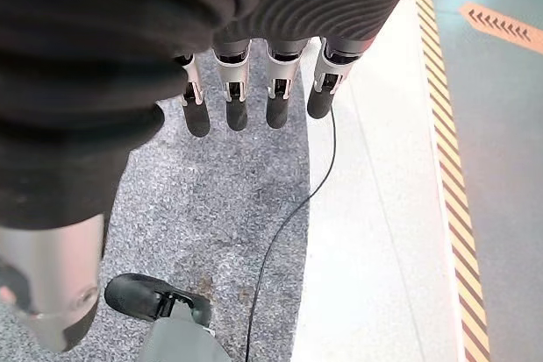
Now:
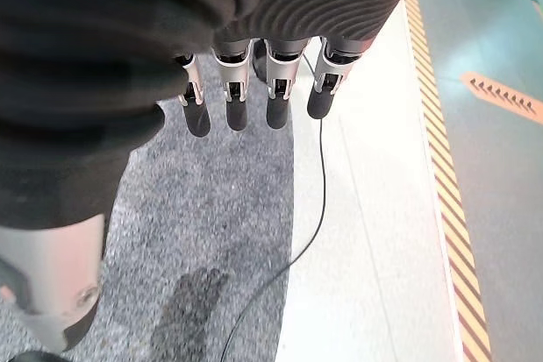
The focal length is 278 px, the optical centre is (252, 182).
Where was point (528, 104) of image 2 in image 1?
[524, 32]
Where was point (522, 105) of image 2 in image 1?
[518, 34]
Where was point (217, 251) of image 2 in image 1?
[250, 191]
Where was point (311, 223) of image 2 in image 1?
[325, 163]
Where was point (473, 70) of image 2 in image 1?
[471, 0]
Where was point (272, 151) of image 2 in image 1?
hidden
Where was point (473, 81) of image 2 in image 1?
[471, 13]
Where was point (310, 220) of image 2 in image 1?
[324, 160]
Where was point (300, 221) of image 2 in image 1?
[315, 161]
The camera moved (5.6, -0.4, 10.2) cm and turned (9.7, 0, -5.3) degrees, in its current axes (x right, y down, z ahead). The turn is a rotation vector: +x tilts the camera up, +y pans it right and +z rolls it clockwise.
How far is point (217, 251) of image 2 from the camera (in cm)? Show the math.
Match in image 1: (250, 191)
Lens distortion: small
Without the rotation = (250, 191) rotated by (-9.7, 0, 5.3) degrees = (247, 239)
Shift in x = 247 - 217 = 30 px
Pixels from centre = 247 - 252 = -5 px
Depth = (focal length × move right - pixels from centre × move ahead) / shift = (278 × 5.6 - (-5) × 10.2) / 30 = (1556.8 - (-51)) / 30 = 1607.8 / 30 = 53.6 cm
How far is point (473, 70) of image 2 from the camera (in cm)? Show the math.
Match in image 1: (471, 0)
Lens distortion: small
Without the rotation = (471, 0) rotated by (-9.7, 0, 5.3) degrees = (465, 79)
Shift in y = 79 - 70 = 9 px, too small to triangulate
Depth ≈ 121.3 cm
